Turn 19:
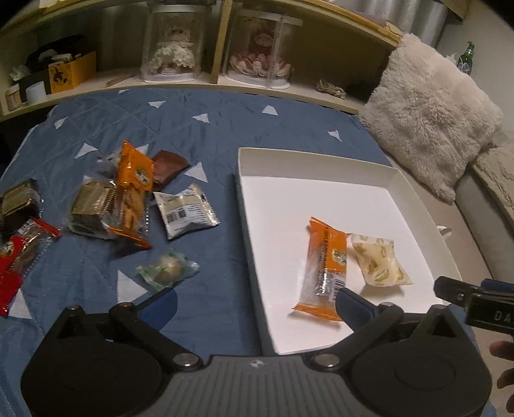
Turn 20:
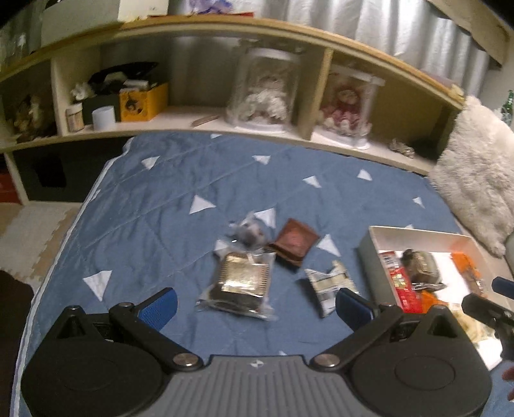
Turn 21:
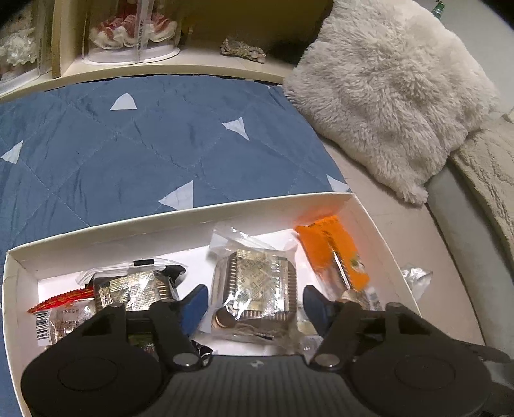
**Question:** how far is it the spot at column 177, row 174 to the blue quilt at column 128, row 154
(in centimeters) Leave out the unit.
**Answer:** 6.0

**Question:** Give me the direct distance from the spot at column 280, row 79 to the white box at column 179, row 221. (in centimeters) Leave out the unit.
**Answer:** 40.2

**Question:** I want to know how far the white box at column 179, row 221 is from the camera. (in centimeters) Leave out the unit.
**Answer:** 16.4

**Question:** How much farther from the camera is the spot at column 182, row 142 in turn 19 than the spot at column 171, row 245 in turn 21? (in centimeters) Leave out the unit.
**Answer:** 18.4

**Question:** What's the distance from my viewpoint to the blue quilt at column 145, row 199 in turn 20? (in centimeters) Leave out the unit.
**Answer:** 33.8

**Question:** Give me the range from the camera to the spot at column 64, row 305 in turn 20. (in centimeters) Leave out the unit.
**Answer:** 20.1

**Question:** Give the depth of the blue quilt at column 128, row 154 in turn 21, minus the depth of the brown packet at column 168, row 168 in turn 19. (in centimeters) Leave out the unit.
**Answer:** -10.5

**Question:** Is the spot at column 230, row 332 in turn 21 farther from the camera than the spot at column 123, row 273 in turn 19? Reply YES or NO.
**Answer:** NO

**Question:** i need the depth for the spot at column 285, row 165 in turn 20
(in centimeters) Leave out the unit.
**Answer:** 46.7

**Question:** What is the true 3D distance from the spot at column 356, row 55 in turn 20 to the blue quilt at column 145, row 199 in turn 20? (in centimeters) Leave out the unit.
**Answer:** 53.8

